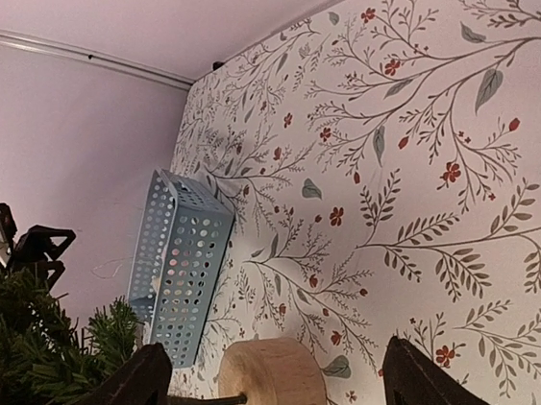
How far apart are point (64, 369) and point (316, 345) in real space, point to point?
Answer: I'd say 19.7 centimeters.
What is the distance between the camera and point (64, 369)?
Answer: Point (64, 369) sits about 13.5 centimeters away.
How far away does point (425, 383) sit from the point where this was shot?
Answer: Somewhere near 6.8 centimeters.
